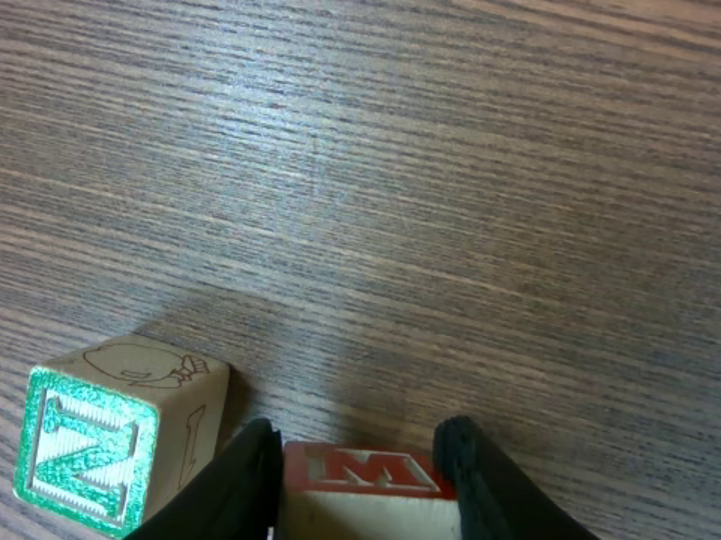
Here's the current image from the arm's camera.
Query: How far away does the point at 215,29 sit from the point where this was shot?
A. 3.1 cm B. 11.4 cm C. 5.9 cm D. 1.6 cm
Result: B
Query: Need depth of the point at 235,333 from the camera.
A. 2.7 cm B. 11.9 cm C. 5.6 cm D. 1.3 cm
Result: B
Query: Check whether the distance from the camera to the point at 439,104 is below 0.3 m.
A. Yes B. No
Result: A
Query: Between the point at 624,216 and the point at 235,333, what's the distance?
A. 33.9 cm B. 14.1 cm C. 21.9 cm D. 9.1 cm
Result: D
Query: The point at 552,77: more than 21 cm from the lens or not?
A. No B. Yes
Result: A
